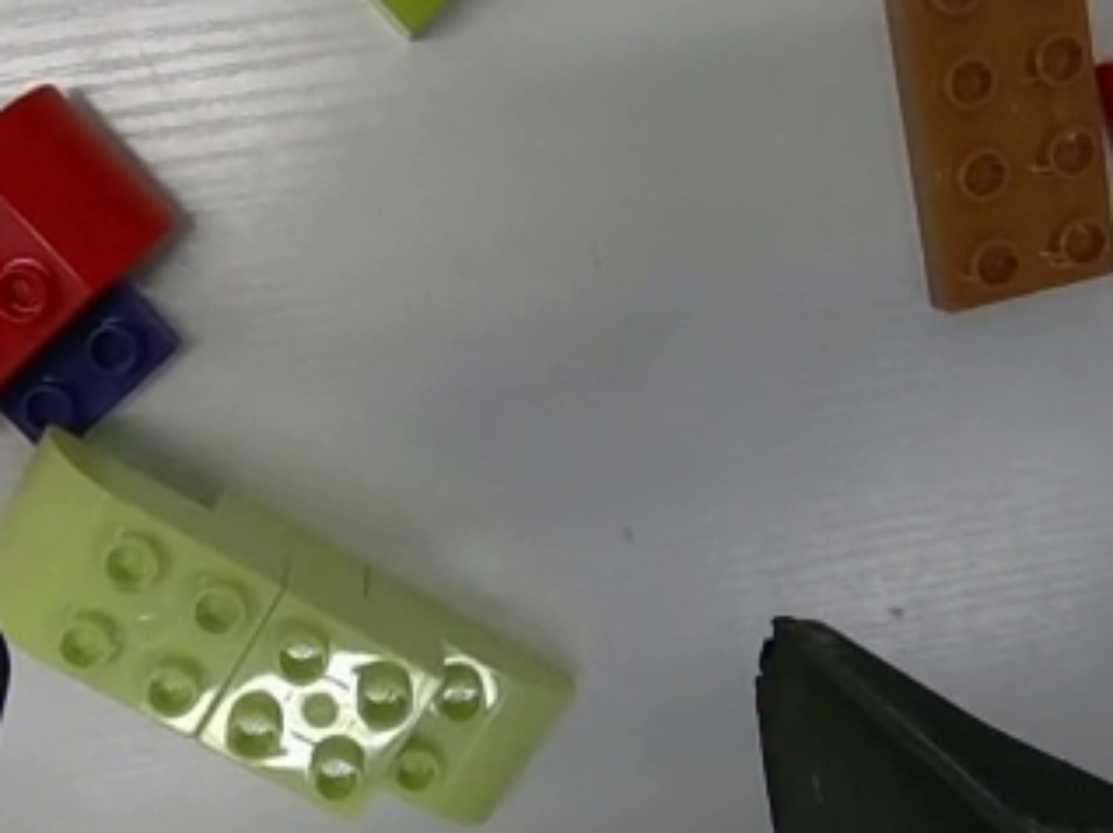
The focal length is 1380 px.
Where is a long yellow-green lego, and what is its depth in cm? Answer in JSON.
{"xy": [204, 614], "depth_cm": 22.5}
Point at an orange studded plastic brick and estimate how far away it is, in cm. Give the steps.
Location: (992, 5)
Edges: (907, 128), (1098, 99)
Span in the image = sqrt((1098 - 907)^2 + (128 - 99)^2) = 193 px
Actual span: about 3.4 cm
Distance = focal length * actual span / span in the image = 1380 * 3.4 / 193 = 24.3 cm
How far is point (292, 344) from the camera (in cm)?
25.3
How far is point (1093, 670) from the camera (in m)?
0.275
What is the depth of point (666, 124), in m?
0.246
